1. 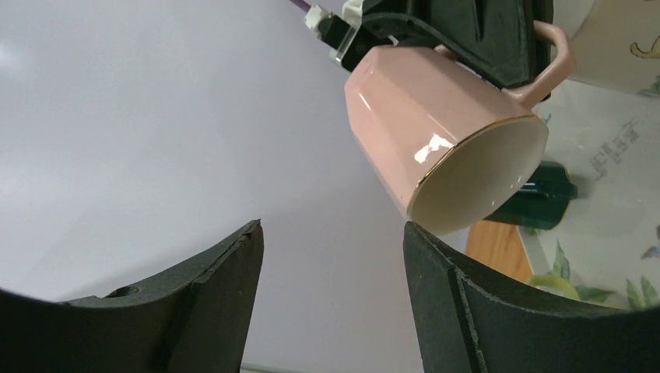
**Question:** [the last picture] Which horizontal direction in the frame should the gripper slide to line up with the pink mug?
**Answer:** right

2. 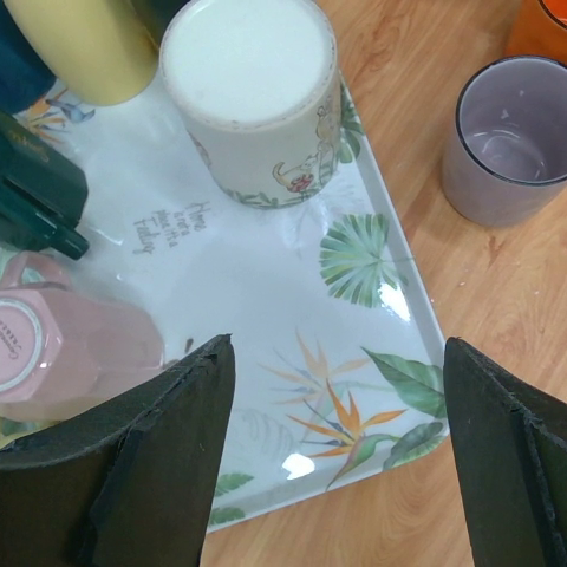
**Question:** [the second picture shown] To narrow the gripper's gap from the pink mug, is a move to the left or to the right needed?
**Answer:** left

